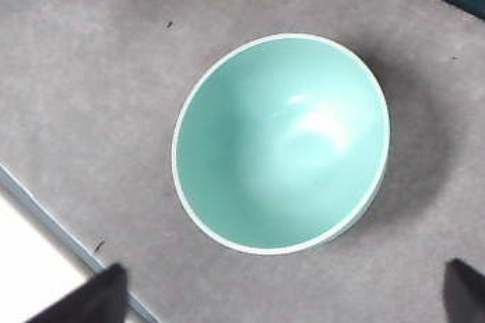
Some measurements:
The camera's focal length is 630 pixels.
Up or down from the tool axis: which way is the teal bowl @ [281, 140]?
down
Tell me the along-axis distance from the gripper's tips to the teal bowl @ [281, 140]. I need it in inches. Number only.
9.7
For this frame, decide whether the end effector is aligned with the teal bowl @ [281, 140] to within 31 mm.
nope
